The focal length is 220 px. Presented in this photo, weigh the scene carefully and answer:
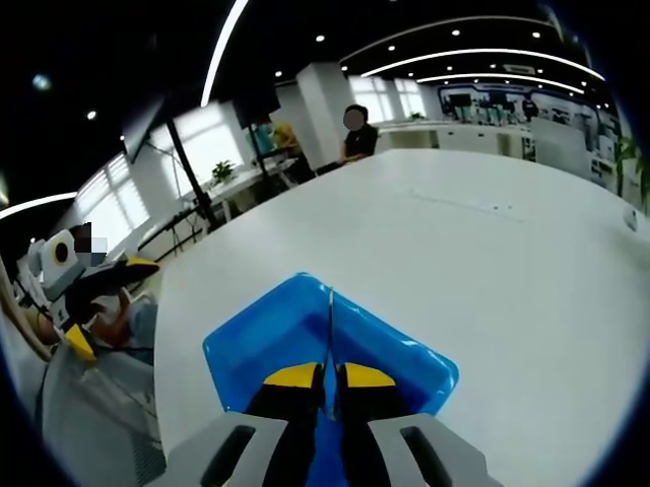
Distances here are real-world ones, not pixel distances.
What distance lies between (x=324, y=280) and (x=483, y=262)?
21.0cm

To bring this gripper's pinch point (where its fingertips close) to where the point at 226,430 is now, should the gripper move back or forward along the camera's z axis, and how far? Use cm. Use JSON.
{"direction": "back", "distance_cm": 8.2}

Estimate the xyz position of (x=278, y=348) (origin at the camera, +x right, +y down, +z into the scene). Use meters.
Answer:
(-0.050, 0.090, 0.200)

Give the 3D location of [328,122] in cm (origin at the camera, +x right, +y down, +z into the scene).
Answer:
(1.4, -258.2, 340.5)

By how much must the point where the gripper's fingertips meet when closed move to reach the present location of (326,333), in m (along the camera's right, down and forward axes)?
(-0.005, 0.009, 0.072)

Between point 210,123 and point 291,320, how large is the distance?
14.755ft

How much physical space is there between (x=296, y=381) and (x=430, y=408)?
0.069 metres

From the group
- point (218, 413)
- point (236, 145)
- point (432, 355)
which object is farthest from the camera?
point (236, 145)

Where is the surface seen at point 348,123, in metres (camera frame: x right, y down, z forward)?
(0.203, -1.322, 1.754)

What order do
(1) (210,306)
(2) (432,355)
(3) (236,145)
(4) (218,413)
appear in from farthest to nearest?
1. (3) (236,145)
2. (1) (210,306)
3. (4) (218,413)
4. (2) (432,355)

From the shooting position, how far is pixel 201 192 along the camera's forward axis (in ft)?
2.588

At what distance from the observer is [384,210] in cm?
40.1

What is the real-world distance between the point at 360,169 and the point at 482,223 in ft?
1.867

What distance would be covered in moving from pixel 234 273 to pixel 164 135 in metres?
4.342

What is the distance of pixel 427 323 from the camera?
0.594 ft

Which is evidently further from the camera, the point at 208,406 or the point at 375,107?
the point at 375,107

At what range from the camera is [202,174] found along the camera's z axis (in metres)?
3.316

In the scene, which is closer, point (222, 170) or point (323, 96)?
point (222, 170)

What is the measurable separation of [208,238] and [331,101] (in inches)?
151.79

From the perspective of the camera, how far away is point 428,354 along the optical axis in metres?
0.104

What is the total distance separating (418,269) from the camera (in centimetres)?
24.4

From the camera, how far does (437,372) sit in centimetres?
9.8

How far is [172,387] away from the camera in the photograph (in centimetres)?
18.0

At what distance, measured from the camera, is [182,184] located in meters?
3.083

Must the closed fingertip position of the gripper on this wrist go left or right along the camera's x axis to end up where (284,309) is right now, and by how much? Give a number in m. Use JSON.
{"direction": "left", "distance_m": 0.047}

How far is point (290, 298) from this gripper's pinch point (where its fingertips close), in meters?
0.094

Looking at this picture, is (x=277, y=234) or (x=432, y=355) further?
(x=277, y=234)
